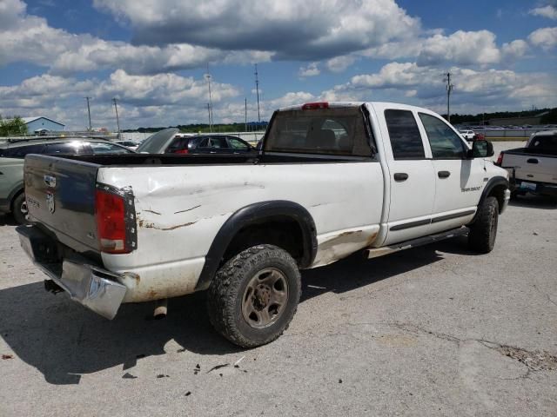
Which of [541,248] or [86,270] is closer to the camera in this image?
[86,270]

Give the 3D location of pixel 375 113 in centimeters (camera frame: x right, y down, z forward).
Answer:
(97, -95, 467)

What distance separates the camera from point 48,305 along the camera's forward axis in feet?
14.7

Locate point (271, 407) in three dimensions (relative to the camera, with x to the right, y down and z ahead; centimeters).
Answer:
(-4, 121, 283)

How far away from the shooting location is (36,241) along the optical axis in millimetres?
3635

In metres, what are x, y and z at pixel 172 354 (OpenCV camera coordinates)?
(-0.80, 1.10, 3.53)

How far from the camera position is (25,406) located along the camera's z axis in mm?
2848

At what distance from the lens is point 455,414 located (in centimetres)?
277

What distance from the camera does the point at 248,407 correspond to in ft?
9.31

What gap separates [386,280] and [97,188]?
345cm

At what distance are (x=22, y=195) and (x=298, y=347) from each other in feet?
22.6

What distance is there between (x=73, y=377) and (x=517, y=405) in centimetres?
289

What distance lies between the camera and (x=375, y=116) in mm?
4645

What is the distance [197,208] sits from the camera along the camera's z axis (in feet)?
10.1

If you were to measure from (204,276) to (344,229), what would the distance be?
4.82 ft

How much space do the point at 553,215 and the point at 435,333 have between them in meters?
6.97

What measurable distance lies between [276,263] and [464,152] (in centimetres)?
325

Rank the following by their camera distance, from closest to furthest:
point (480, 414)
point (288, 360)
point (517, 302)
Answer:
point (480, 414), point (288, 360), point (517, 302)

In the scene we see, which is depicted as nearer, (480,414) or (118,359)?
(480,414)

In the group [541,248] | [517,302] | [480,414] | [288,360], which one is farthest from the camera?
[541,248]

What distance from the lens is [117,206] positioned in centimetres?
277

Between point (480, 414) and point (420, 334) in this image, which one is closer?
point (480, 414)

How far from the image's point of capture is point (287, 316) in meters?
3.75
